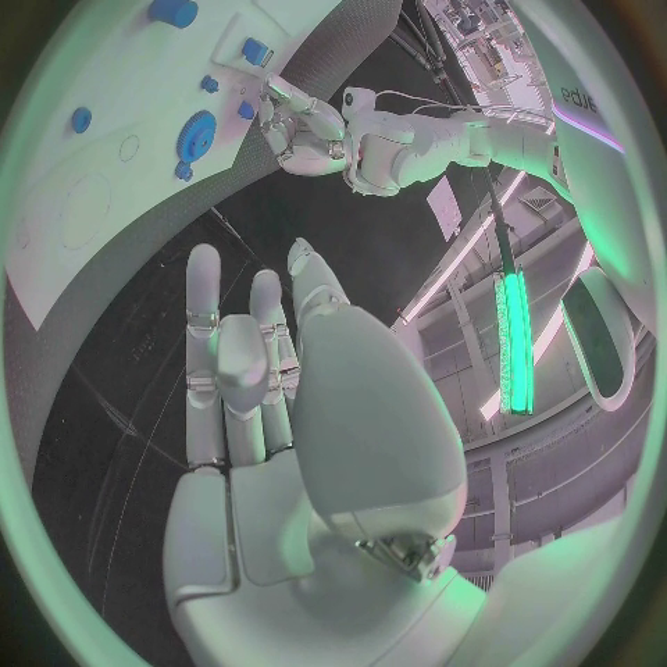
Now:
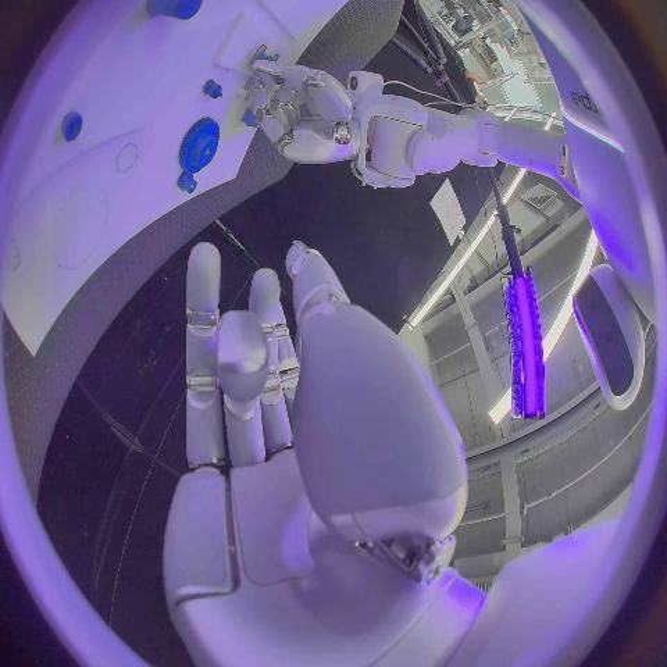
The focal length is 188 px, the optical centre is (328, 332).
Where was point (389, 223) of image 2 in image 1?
[385, 216]
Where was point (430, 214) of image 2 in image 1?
[426, 210]
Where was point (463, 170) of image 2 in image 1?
[459, 168]
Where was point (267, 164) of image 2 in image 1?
[262, 155]
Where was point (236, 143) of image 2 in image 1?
[233, 135]
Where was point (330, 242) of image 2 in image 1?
[326, 234]
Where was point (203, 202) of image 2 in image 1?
[199, 190]
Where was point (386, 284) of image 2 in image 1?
[381, 277]
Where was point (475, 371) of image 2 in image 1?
[469, 368]
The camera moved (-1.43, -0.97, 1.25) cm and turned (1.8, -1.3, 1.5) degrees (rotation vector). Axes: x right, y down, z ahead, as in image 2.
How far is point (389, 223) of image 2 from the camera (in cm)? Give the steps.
Match in image 1: (385, 216)
Lens distortion: too large to triangulate
Depth ~ 104.3 cm
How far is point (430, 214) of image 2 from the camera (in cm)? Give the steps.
Match in image 1: (426, 210)
Lens distortion: too large to triangulate
Depth ~ 101.9 cm
